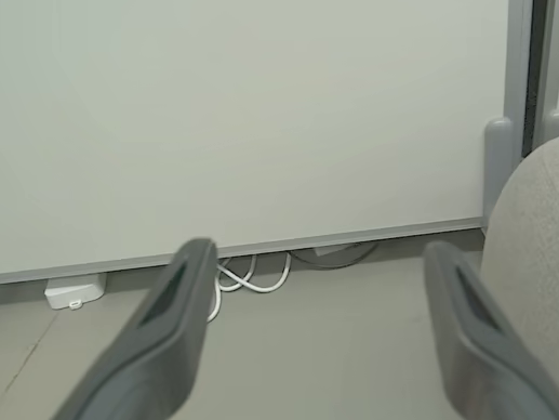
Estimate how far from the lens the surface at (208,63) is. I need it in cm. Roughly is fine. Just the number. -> 71
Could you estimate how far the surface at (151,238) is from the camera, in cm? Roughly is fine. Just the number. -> 87
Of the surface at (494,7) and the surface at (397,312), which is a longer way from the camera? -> surface at (397,312)
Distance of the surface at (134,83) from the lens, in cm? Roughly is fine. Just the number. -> 73
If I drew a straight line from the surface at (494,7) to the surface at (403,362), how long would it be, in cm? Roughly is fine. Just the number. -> 47
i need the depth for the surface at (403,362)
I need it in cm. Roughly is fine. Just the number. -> 70
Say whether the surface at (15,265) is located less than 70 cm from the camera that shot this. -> No
